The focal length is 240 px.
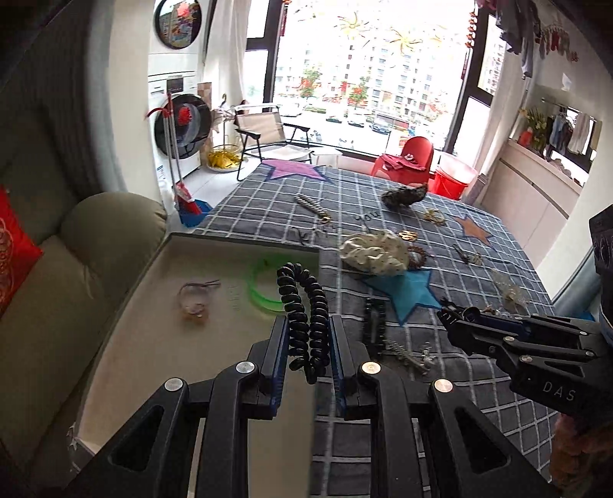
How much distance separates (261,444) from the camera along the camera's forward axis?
0.503 feet

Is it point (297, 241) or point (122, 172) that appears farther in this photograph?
point (122, 172)

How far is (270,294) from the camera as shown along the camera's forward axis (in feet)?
0.89

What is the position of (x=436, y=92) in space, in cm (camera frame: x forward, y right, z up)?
(145.9, 111.7, 149.9)

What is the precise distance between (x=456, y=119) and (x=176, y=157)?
2.22 m

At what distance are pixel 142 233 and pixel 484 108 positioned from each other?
8.447ft

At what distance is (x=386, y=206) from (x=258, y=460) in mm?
486

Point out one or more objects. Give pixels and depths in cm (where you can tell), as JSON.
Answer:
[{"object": "window", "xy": [367, 72]}, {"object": "checked bedspread", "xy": [450, 368], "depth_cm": 22.2}, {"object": "open box", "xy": [145, 306], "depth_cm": 22.5}]

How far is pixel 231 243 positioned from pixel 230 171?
69.84 inches

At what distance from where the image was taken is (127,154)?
2.201ft

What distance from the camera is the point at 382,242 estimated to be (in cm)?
32.5

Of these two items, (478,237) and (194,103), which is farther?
(194,103)

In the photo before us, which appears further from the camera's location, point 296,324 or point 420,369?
point 420,369

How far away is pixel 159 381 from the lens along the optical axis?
0.567 ft

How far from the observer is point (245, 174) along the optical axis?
1.66 metres

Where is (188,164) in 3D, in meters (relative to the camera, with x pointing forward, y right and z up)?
(1.617, -0.975, 0.793)

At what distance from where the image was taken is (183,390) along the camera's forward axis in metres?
0.06

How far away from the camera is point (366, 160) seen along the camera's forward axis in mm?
1971
